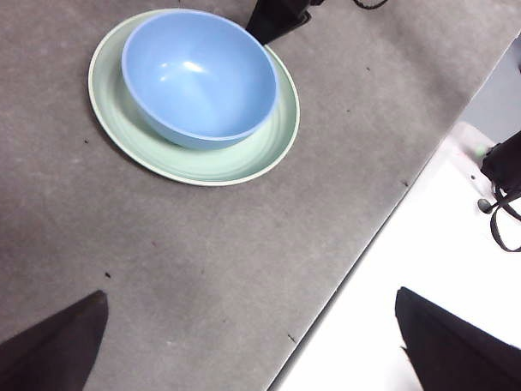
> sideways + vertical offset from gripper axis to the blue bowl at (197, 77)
Left 2.3 inches / up 2.2 inches
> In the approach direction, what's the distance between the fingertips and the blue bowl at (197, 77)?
12.4 inches
